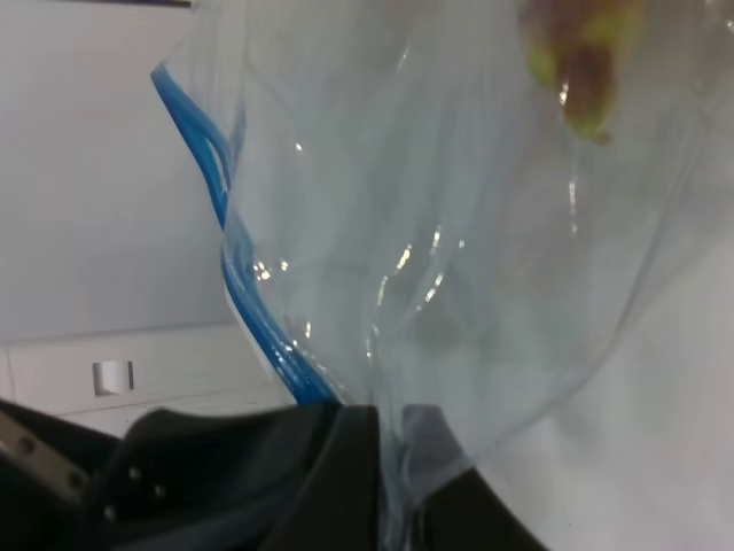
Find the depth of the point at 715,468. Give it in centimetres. 19.4 centimetres.
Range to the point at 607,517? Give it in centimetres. 24.0 centimetres.
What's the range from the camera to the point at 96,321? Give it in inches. 41.7 inches.
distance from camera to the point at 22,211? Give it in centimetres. 87.6 centimetres.
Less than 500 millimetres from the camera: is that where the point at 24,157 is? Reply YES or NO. NO.
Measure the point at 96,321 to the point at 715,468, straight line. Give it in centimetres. 100.3 centimetres.
